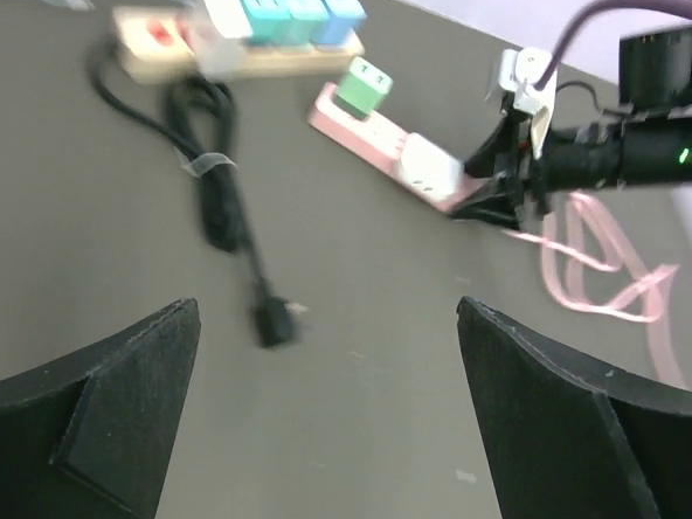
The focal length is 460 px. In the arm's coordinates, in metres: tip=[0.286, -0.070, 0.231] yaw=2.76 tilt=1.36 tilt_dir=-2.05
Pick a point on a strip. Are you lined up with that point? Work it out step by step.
Strip: pixel (353, 132)
Spot straight below the gripper: (208, 401)
Offset right in the picture ≈ 0.107 m
Offset up in the picture ≈ 0.257 m
Picture right, in the arm's axes = (cos(yaw), sin(yaw)) = (cos(2.76), sin(2.76)) = (-0.928, 0.372)
Picture up, in the arm's axes = (-sin(yaw), cos(yaw)) = (-0.372, -0.928)
Move = offset right × picture right + offset up × picture up = 0.107 × (-0.928, 0.372) + 0.257 × (-0.372, -0.928) = (-0.195, -0.199) m
New position = tip + move = (0.286, -0.070) + (-0.195, -0.199) = (0.091, -0.269) m
Distance to move = √((-0.195)² + (-0.199)²) = 0.279 m
Lined up (within 0.02 m)? 0.279 ≥ 0.02, so no
